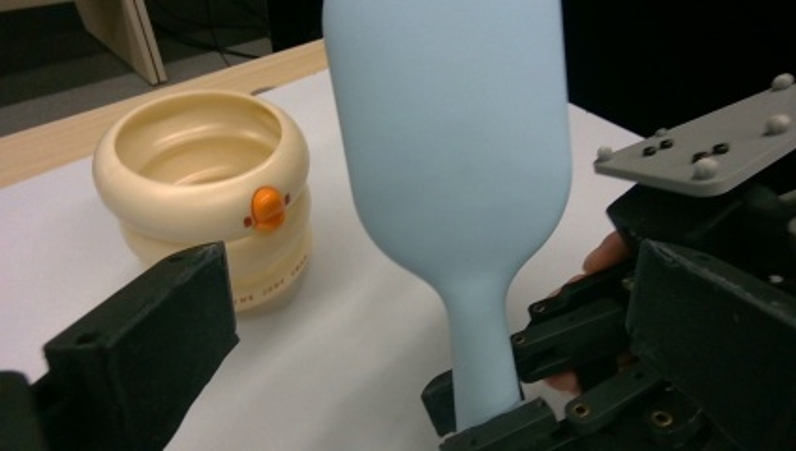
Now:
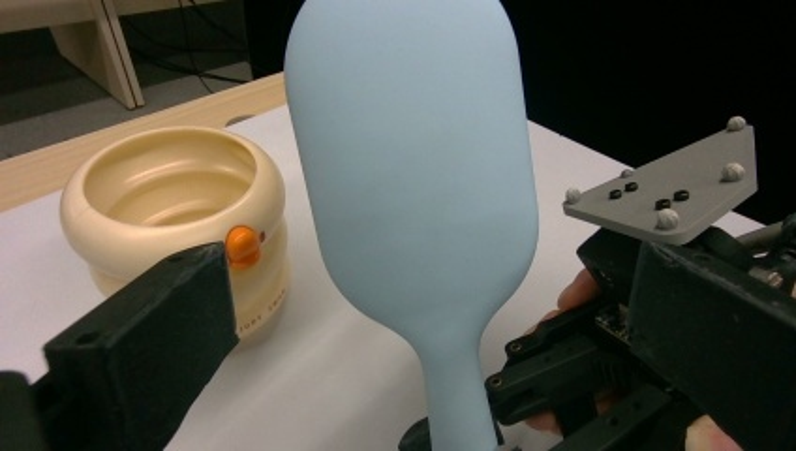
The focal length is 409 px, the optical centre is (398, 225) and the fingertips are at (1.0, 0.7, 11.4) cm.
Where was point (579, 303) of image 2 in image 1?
[605, 266]
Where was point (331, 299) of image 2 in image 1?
[355, 264]
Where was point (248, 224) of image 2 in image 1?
[274, 186]
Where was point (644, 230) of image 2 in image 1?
[680, 181]
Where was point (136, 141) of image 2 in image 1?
[165, 103]
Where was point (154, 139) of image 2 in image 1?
[183, 103]
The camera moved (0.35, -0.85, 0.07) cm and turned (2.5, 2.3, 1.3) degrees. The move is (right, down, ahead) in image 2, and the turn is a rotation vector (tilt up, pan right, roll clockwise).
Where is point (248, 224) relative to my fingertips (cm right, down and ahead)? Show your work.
Match in image 1: (274, 186)
Lens distortion: small
With the camera's turn undone = (274, 186) rotated by (-2.5, -2.3, -1.3) degrees = (256, 207)
Disparity in y = 207 − 224 = -17 px
Pixels from centre = 207 − 225 = -18 px
Depth = (focal length × move down − pixels from centre × move ahead) ÷ disparity = (409 × (-0.85) − (-18) × 0.07) ÷ (-17) = (-347.65 − (-1.26)) ÷ (-17) = -346.39 ÷ (-17) = 20.4 cm
Right of the camera = (x − centre x) × depth ÷ focal length = (248 − 398) × 20.4 ÷ 409 = -7.5 cm
Down from the camera = (y − centre y) × depth ÷ focal length = (224 − 225) × 20.4 ÷ 409 = 0.0 cm
From the fingertips = (right, down, depth) − fingertips = (-7.5, 0.0, 20.4) − (1.0, 0.7, 11.4) = (-8.5, -0.7, 9.0) cm
Would the fingertips close on that exact spot? no
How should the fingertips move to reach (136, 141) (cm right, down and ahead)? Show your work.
Match in image 1: (165, 103)
Lens distortion: small
With the camera's turn undone = (165, 103) rotated by (-2.5, -2.3, -1.3) degrees = (143, 125)
Disparity in y = 125 − 141 = -16 px
Pixels from centre = 125 − 225 = -100 px
Depth = (focal length × move down − pixels from centre × move ahead) ÷ disparity = (409 × (-0.85) − (-100) × 0.07) ÷ (-16) = (-347.65 − (-7)) ÷ (-16) = -340.65 ÷ (-16) = 21.3 cm
Right of the camera ≈ -13.8 cm
Down from the camera ≈ -4.4 cm
From the fingertips = (right, down, depth) − fingertips = (-13.8, -4.4, 21.3) − (1.0, 0.7, 11.4) = (-14.8, -5.1, 9.9) cm
Would the fingertips close on that exact spot? no
